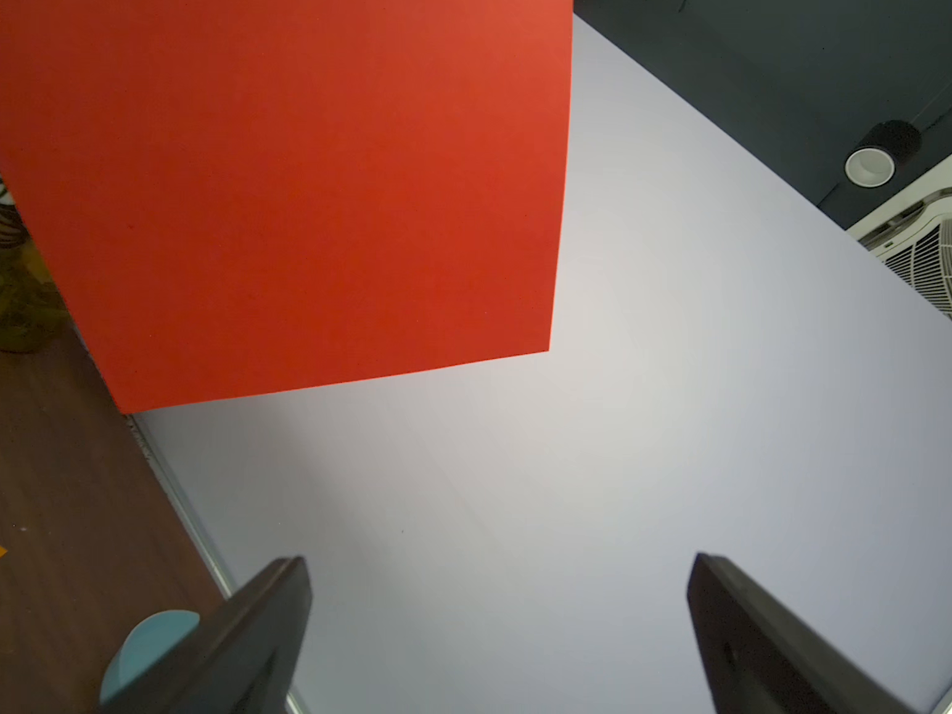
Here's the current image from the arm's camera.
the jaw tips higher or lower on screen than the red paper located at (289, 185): lower
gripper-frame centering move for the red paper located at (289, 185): 2.8 in left / 2.7 in up
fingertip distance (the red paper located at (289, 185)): 5.3 in
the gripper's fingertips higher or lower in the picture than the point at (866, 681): higher
